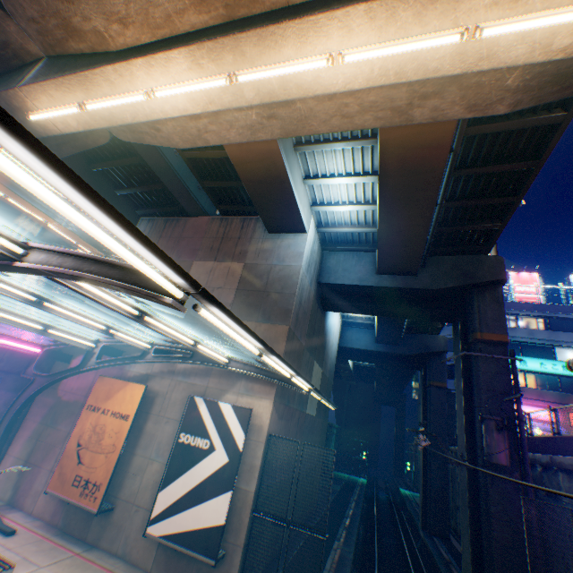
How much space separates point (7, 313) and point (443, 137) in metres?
14.9

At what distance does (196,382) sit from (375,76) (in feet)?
39.3

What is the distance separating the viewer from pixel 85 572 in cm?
880

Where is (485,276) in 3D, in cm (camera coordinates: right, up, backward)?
(1019, 53, -1466)

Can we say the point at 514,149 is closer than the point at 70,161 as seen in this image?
Yes

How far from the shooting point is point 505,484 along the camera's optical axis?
11.4 metres

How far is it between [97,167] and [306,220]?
11.3 metres

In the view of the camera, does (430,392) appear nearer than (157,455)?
No

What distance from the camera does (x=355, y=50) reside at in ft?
19.1

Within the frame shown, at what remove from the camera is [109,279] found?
11.7 ft

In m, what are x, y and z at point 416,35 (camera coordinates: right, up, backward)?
(2.47, 4.76, -5.43)

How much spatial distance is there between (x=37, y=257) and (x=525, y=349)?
126 ft

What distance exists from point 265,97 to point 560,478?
16221 mm

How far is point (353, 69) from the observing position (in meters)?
6.15

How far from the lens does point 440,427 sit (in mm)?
24094

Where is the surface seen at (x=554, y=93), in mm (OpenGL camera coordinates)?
(6131, 4412, -6551)

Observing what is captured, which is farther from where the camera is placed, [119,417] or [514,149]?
[119,417]

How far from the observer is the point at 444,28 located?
526 centimetres

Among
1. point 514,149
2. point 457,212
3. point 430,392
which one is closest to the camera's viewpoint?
point 514,149

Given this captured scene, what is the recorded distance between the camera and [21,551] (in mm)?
9078

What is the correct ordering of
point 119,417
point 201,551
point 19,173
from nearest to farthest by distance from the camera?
point 19,173
point 201,551
point 119,417

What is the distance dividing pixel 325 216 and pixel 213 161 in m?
6.19

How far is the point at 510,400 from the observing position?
11.5 meters
